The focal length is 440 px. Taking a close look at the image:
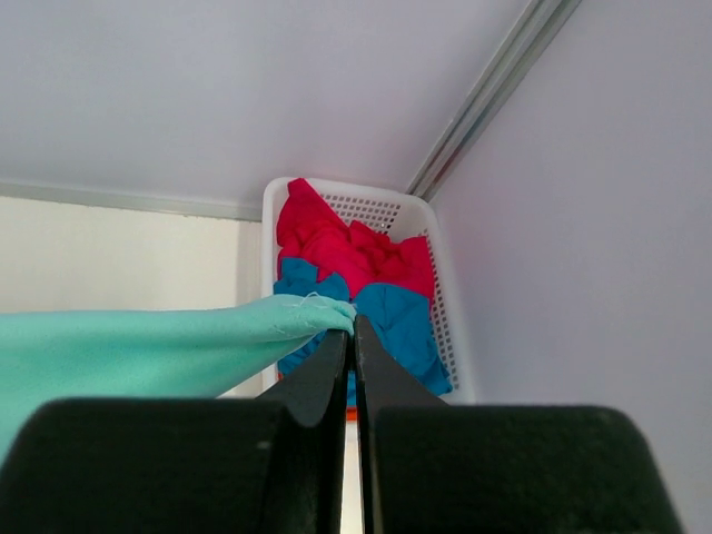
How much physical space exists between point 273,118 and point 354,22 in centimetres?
15.7

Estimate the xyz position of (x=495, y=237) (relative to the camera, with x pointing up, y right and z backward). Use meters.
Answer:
(0.036, 0.170, -0.536)

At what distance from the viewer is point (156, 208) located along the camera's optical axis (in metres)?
0.65

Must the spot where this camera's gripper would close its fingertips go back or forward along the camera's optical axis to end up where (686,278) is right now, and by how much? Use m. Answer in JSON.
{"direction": "forward", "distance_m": 0.171}

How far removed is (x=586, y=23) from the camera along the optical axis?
0.42 m

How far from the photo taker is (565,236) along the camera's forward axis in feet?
1.41

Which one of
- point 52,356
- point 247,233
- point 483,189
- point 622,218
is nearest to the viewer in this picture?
point 52,356

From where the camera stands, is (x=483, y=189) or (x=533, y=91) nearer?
(x=533, y=91)

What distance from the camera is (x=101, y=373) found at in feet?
0.58

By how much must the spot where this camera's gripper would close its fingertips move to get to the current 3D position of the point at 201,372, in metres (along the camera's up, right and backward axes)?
(-0.026, -0.061, -0.030)

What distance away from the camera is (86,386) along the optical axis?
18.2 cm

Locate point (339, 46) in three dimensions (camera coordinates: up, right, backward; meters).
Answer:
(0.239, -0.019, -0.470)

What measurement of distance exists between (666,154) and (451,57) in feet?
0.84

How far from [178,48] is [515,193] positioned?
15.82 inches

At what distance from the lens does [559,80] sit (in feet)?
1.47

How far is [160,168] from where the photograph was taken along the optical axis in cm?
60.4

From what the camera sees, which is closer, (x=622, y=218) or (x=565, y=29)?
(x=622, y=218)

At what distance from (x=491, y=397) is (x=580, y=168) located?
0.28m

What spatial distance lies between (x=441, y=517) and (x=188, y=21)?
1.666 ft

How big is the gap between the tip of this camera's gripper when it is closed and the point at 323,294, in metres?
0.46

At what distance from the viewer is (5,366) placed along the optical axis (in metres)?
0.18

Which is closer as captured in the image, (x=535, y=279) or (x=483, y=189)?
(x=535, y=279)

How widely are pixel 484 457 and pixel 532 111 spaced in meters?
0.52

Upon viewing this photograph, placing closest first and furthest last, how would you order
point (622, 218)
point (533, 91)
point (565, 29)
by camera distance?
point (622, 218), point (565, 29), point (533, 91)

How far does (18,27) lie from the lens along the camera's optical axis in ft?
1.37

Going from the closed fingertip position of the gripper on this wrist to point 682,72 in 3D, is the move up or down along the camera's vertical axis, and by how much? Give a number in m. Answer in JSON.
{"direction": "up", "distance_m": 0.166}

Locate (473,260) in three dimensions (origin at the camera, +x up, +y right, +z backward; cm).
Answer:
(0.8, 15.4, -58.0)
